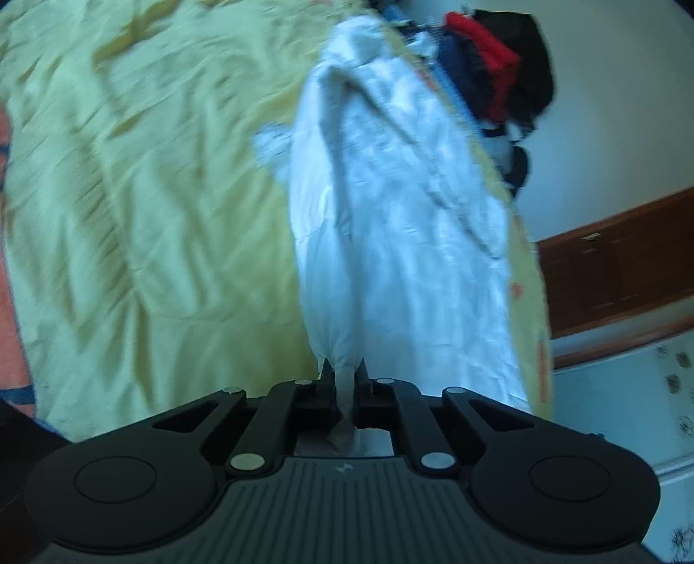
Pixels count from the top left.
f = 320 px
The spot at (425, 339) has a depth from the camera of 0.296 m.
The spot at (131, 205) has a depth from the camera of 0.141 m.
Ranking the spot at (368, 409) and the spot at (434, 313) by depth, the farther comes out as the spot at (434, 313).
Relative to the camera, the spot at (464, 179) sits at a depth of 0.471 m.
